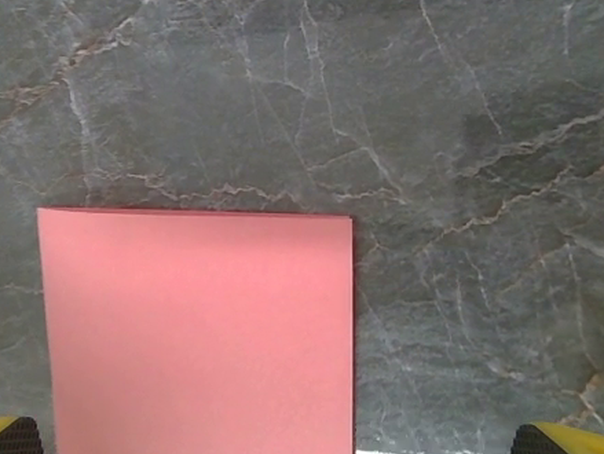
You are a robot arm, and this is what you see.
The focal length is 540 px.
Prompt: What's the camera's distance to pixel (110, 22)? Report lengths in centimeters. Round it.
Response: The camera is separated from pixel (110, 22) by 14 cm.

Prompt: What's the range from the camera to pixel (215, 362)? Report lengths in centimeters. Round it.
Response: From the viewpoint of this photo, pixel (215, 362) is 14 cm away.

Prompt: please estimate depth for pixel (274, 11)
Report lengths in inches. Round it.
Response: Relative to the camera, pixel (274, 11) sits at a depth of 5 in.

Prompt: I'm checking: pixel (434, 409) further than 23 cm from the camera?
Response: nope

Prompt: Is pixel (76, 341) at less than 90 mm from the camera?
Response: nope

